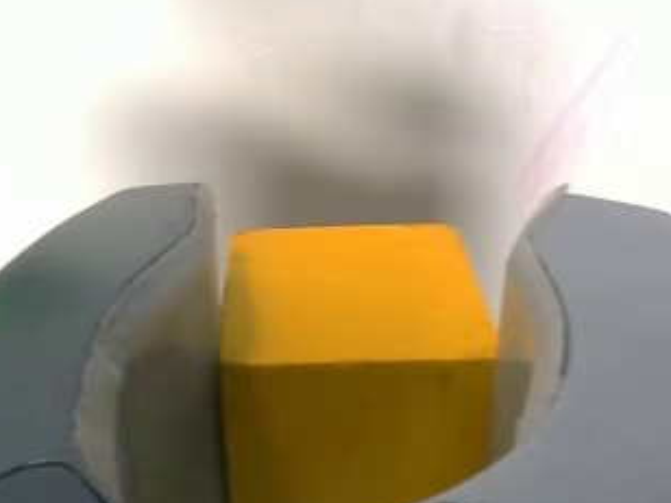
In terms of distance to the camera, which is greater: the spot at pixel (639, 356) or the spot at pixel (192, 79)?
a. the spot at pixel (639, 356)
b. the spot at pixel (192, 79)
b
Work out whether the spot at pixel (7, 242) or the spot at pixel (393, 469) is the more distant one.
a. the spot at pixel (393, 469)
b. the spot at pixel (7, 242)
b
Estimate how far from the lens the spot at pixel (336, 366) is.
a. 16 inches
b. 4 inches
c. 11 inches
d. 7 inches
b
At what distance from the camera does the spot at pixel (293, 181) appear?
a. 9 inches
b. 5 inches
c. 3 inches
a
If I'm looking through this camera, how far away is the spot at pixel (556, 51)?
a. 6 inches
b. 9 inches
b
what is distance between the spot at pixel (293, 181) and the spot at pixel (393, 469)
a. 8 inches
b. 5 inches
b
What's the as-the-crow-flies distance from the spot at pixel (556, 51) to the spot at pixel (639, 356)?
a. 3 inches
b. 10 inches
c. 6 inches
c
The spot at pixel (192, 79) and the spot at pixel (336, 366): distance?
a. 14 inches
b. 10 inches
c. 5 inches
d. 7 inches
c
